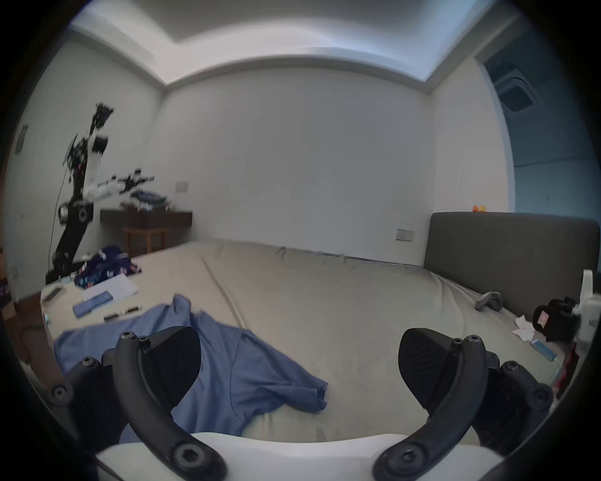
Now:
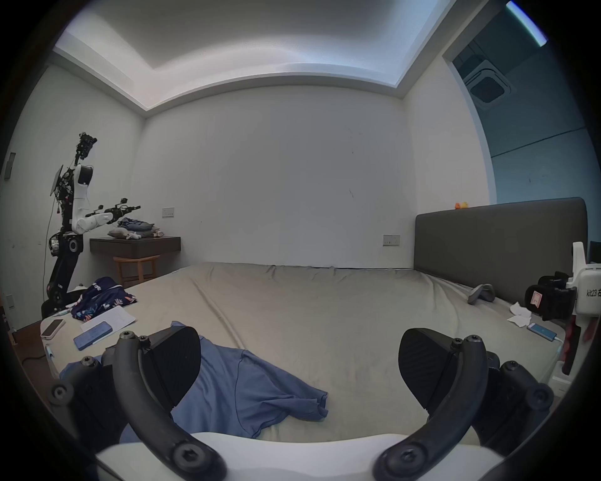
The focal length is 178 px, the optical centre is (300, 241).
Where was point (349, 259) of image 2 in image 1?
[360, 249]
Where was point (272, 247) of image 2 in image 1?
[284, 229]
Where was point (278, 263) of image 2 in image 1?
[288, 246]
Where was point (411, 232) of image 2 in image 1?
[425, 229]
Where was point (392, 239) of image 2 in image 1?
[406, 234]
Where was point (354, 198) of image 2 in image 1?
[372, 188]
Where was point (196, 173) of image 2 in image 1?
[213, 149]
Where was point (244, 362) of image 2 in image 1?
[244, 342]
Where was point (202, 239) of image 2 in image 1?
[214, 215]
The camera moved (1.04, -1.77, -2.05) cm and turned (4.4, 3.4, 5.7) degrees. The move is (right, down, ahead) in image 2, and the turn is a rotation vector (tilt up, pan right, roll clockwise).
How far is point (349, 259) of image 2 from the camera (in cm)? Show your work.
Match in image 1: (360, 249)
Lens distortion: small
Corrected for the turn = (360, 249) rotated by (-4.4, -3.4, -5.7) degrees = (350, 257)
Parallax in y = 257 − 259 = -2 px, too small to triangulate
Estimated depth ≈ 148.8 cm
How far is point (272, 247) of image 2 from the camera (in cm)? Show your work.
Match in image 1: (284, 229)
Lens distortion: small
Corrected for the turn = (284, 229) rotated by (-4.4, -3.4, -5.7) degrees = (273, 245)
Parallax in y = 245 − 247 = -2 px, too small to triangulate
Estimated depth ≈ 149.1 cm
